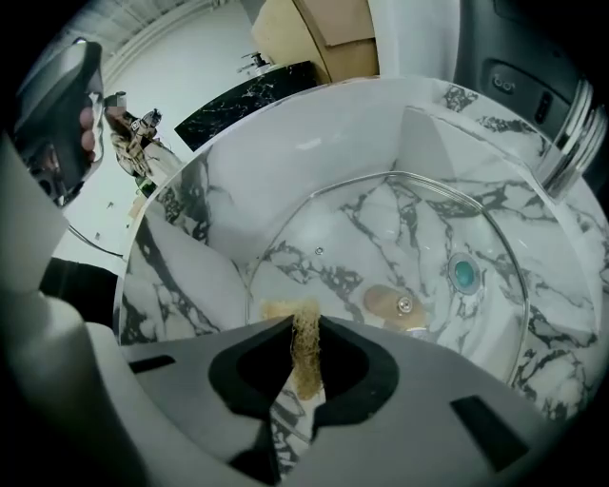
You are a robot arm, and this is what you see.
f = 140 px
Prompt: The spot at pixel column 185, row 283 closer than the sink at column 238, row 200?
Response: Yes

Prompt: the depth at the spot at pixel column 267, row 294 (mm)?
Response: About 195 mm

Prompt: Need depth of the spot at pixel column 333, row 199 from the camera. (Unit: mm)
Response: About 213 mm

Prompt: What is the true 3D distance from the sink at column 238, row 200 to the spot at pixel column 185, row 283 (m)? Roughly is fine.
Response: About 0.10 m

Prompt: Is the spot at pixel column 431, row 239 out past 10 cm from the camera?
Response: Yes

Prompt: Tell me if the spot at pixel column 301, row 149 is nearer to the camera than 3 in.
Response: No

